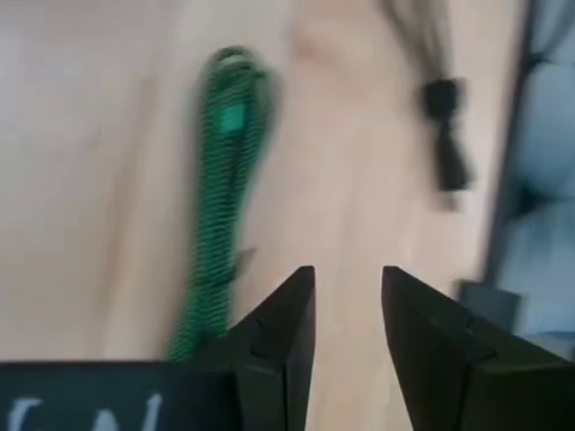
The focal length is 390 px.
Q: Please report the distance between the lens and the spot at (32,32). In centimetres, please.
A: 13.9 centimetres.
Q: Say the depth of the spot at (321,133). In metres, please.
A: 0.193 metres.
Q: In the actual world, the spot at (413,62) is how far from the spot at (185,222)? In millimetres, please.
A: 156 millimetres.
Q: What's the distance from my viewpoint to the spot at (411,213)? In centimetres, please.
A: 22.2 centimetres.
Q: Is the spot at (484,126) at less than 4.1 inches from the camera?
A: No.
